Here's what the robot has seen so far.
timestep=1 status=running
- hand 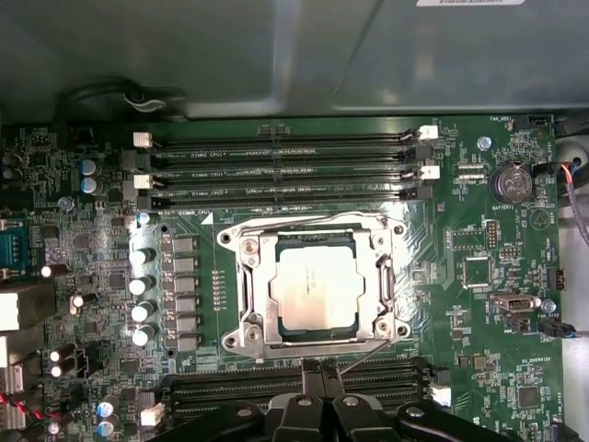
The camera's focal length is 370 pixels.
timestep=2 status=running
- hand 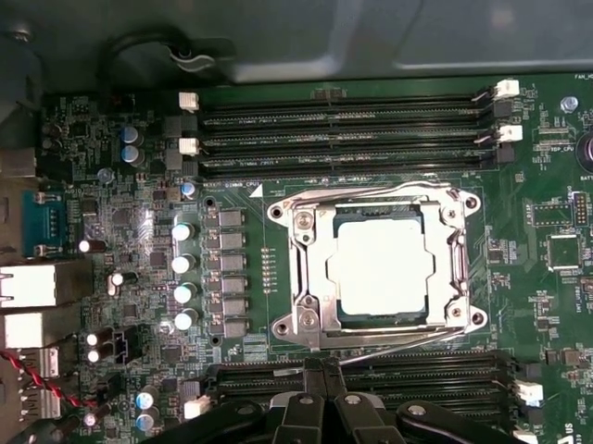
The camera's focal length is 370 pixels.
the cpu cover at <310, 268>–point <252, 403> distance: 78mm
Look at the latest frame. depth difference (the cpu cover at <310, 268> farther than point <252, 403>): 70mm
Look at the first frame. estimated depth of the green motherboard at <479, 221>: 205mm
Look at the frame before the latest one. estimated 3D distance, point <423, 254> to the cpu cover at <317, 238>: 61mm
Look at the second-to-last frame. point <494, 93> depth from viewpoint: 177mm
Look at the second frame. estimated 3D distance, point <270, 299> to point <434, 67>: 135mm
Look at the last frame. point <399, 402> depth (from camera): 171mm
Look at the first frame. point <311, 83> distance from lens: 158mm
